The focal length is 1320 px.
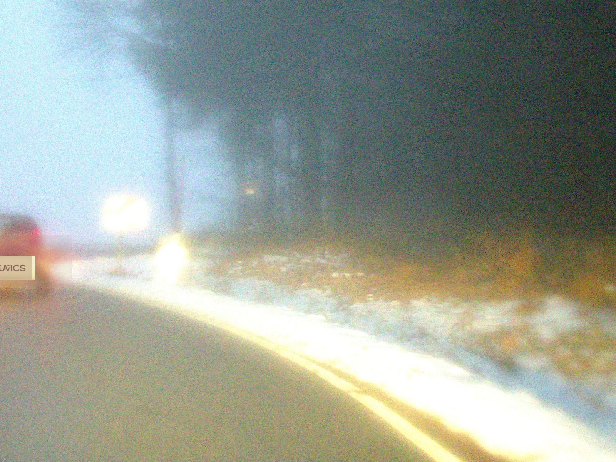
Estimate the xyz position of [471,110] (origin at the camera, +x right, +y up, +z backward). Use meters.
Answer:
(2.78, 2.04, -22.51)

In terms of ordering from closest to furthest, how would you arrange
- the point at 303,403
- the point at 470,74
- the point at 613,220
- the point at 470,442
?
the point at 470,442 → the point at 303,403 → the point at 613,220 → the point at 470,74

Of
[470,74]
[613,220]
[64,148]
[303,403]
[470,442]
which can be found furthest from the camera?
[64,148]

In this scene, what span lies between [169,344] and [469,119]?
979 centimetres

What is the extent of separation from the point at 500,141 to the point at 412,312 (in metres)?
3.53

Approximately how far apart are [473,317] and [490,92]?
16.7 ft

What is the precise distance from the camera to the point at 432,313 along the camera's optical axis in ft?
63.6

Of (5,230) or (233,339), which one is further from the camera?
(5,230)

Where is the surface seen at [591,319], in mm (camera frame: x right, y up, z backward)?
(3440, -1068, -16055)

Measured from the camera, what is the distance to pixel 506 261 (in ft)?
75.8

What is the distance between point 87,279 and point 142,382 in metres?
13.7

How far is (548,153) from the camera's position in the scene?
19.8 m

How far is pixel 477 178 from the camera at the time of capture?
25.8m

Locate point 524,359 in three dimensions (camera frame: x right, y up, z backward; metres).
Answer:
(2.34, -1.38, -14.29)

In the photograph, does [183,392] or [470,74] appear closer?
[183,392]

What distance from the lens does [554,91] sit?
20.1 m

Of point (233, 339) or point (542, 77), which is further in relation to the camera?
point (542, 77)

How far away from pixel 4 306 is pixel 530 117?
8.56 m

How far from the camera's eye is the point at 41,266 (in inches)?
809

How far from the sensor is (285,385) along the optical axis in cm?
1092

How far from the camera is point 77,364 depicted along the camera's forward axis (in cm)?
1264

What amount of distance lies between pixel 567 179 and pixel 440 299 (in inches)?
105

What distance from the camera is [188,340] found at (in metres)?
14.3
